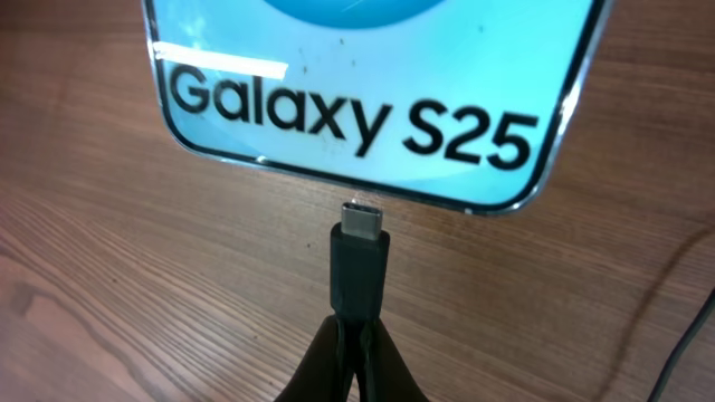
Is the gap between the camera and the spot at 306,214 smaller than 0.2 metres? Return a boolean.
Answer:
False
i need the depth for the spot at 299,184
In meters, please.
Answer:
0.344 metres
What is the distance between the camera and the spot at 331,170? In meters, please.
Answer:
0.065 metres
Camera-to-spot at 189,104 range? In meters, please.
Answer:
0.066 metres
Please report the distance between the lens and the spot at 142,108. In meters, please.
Answer:
0.441 metres
Let me know the depth of the spot at 364,322. In meters, please.
Answer:
0.086 metres
Straight-line distance, the spot at 142,108 to the spot at 112,108? In meters, please.
Answer:
0.056 metres
Not the pixel distance, the real one: how far is the spot at 189,104 from the spot at 364,322? In meters, please.
Answer:
0.060 metres
